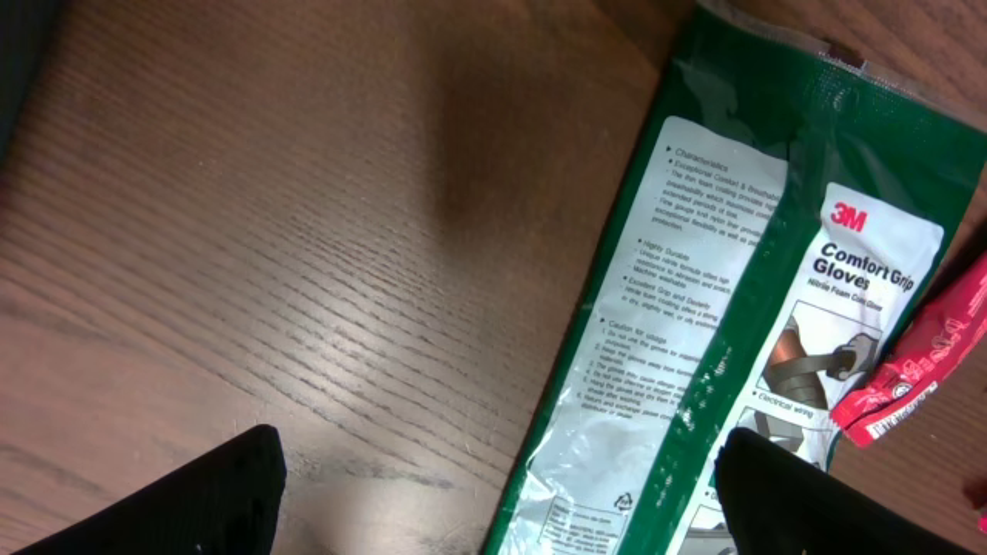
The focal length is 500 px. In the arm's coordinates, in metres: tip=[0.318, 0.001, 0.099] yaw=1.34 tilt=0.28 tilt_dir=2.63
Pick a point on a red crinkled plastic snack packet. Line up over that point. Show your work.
Red crinkled plastic snack packet: at (944, 333)
Going straight down, the gripper lands at: (473, 311)
Error right in the picture: about 0.190 m
Error up in the picture: about -0.006 m
Picture right, in the arm's axes = (cos(yaw), sin(yaw)) = (cos(1.34), sin(1.34)) = (0.229, 0.973)
Picture up, in the arm's axes = (-sin(yaw), cos(yaw)) = (-0.973, 0.229)
Move = error right * picture right + error up * picture up = 0.190 * (0.229, 0.973) + (-0.006) * (-0.973, 0.229) = (0.049, 0.183) m
Target = tip + move = (0.318, 0.001) + (0.049, 0.183) = (0.367, 0.184) m
Distance to move = sqrt(0.049^2 + 0.183^2) = 0.189 m
Lined up before moving (within 0.02 m)? 0.189 >= 0.02, so no
